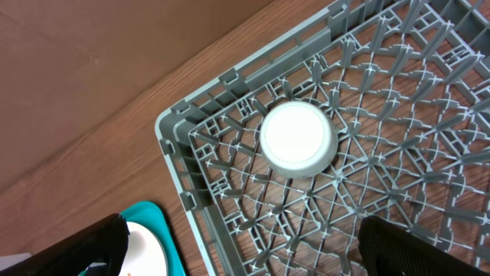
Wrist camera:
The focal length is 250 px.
### How far past the fingertips, in the pointing direction, is the white bowl at 298,133? Reply in plain English.
The approach-axis offset between the TCP and the white bowl at 298,133 is 9.4 inches.

### Left of the end effector or right of it, where's the white bowl at 298,133? Reply in plain English.
To bring the tool in line with the white bowl at 298,133, nudge it right.

